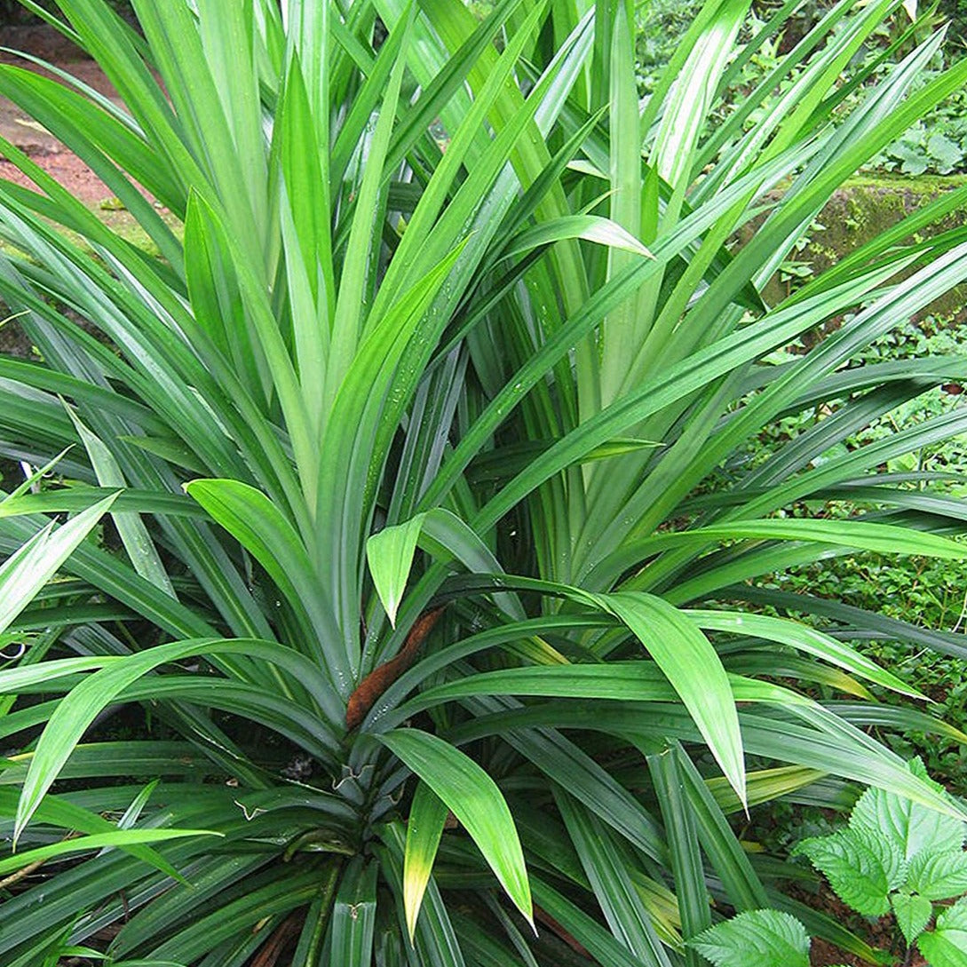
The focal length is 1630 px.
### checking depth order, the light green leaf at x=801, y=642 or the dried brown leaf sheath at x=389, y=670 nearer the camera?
The light green leaf.

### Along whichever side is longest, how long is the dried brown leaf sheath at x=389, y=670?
About 0.13m.

